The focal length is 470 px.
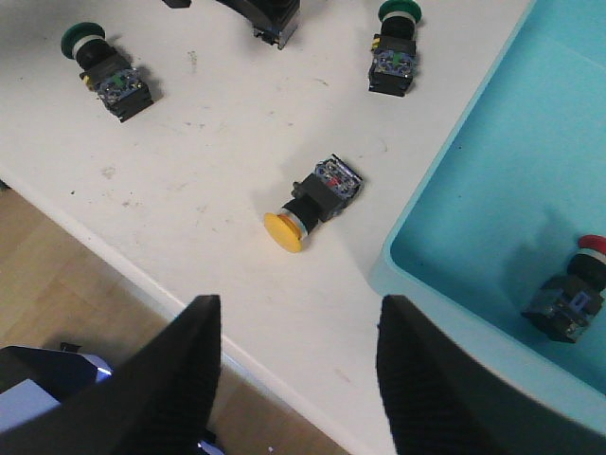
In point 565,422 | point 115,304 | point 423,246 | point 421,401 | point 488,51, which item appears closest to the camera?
point 565,422

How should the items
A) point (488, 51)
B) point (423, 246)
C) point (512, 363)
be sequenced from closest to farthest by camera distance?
point (512, 363), point (423, 246), point (488, 51)

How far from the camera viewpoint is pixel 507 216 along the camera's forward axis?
38.0cm

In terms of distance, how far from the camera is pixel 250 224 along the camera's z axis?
0.369 metres

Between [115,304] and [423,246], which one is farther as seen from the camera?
[115,304]

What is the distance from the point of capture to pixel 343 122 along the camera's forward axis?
1.324 feet

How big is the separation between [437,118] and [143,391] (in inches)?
15.16

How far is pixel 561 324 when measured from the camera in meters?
0.323

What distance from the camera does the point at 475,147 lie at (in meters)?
0.399

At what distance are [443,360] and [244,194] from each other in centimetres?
30.5

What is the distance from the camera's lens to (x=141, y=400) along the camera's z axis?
0.068 meters

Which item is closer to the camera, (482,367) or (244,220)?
(482,367)

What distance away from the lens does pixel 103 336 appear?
1047 mm

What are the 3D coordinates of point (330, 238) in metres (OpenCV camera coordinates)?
(0.025, 0.017, 0.370)

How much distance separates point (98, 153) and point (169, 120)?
0.062 m

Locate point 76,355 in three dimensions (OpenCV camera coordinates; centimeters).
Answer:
(-45.0, 28.0, 94.6)

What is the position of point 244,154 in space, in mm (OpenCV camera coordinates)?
(-46, -51, 387)

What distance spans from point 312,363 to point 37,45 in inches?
13.90

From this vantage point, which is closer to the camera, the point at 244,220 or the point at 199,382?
the point at 199,382

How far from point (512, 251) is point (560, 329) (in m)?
0.070

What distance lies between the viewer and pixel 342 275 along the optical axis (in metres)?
0.362

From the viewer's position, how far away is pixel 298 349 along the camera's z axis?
34.3 centimetres

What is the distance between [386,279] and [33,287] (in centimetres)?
101.8
